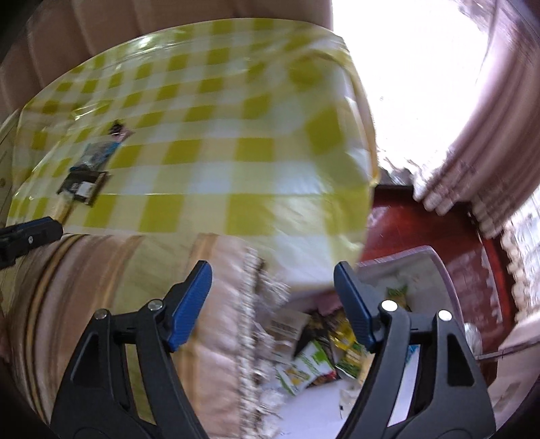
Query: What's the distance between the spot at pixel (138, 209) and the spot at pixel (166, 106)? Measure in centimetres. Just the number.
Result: 27.9
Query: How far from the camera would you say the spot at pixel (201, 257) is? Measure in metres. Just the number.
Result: 0.147
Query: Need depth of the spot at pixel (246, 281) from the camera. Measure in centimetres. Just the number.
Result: 15.3
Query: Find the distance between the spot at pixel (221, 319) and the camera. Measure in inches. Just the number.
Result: 4.9
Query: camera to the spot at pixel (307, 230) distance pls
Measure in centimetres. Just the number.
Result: 22.2
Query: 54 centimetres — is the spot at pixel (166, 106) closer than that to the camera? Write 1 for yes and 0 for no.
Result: 1
